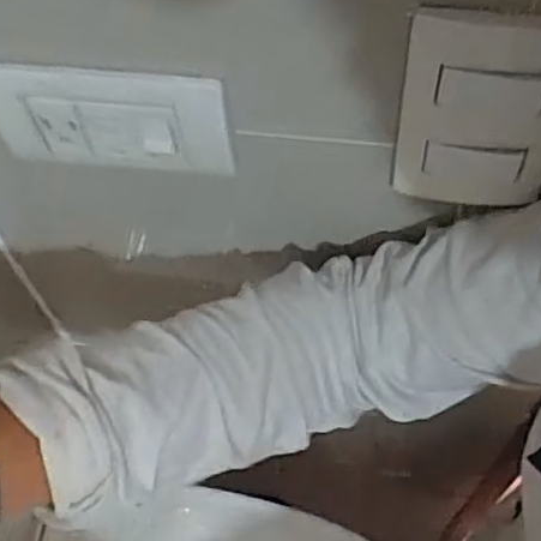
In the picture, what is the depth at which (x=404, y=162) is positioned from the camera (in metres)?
0.36

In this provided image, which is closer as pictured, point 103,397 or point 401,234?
point 103,397

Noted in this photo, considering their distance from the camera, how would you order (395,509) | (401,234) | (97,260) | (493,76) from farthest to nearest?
(395,509)
(97,260)
(401,234)
(493,76)

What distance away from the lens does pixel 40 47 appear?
34.7 centimetres

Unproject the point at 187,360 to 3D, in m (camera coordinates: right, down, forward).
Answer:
(-0.037, 0.040, 0.358)

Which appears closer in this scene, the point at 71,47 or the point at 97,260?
the point at 71,47

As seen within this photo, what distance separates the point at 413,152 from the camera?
350 millimetres

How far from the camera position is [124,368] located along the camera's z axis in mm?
342

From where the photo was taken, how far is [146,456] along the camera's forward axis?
1.101 ft

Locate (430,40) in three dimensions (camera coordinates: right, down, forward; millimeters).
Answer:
(60, -86, 294)

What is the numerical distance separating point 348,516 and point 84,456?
1.12 meters

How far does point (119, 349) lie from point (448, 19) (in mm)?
192

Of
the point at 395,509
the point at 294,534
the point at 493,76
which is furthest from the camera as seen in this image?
the point at 395,509

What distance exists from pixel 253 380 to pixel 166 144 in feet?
0.38

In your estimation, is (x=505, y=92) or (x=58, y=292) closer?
(x=505, y=92)

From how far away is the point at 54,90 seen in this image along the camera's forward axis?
35.9 cm

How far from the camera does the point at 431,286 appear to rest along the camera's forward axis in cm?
37.0

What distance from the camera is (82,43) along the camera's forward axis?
0.34 metres

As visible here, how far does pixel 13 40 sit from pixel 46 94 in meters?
0.03

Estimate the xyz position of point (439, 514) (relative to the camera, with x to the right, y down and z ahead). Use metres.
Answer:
(0.290, 0.417, 1.351)

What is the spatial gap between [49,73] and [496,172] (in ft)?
0.66

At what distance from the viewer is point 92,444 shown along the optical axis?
1.035 feet

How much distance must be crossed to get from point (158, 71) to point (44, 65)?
0.165 feet
